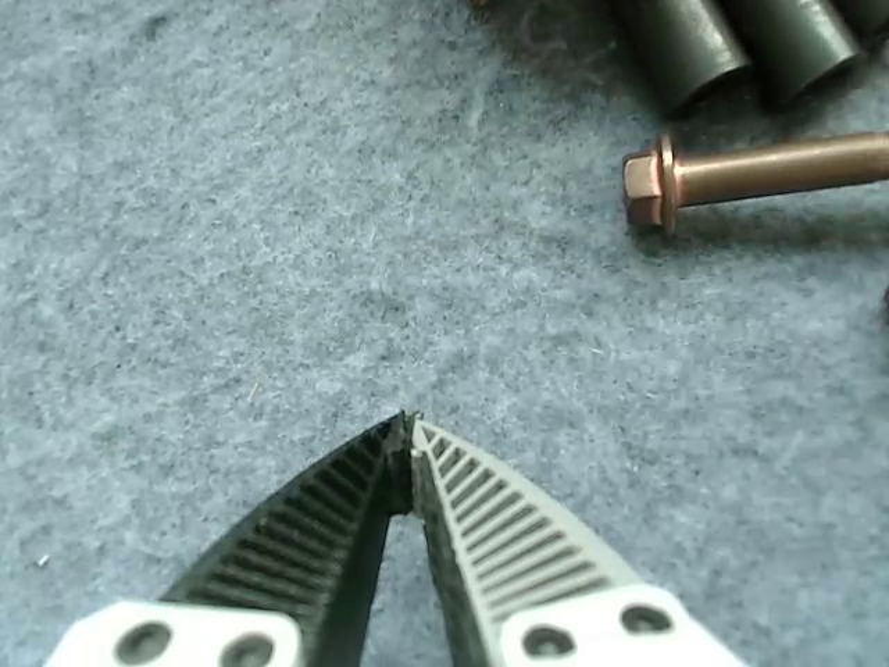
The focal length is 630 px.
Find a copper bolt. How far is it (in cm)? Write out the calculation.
Location: (664, 181)
Edges: (624, 184), (870, 182)
Size in the image = √((870 − 624)² + (184 − 182)²) = 246 px
True size ≈ 4.5 cm
Depth = focal length × true size ÷ size in the image = 630 × 4.5 ÷ 246 = 11.5 cm
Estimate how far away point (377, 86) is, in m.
0.150
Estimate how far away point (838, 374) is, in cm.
12.7
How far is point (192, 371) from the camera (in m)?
0.152
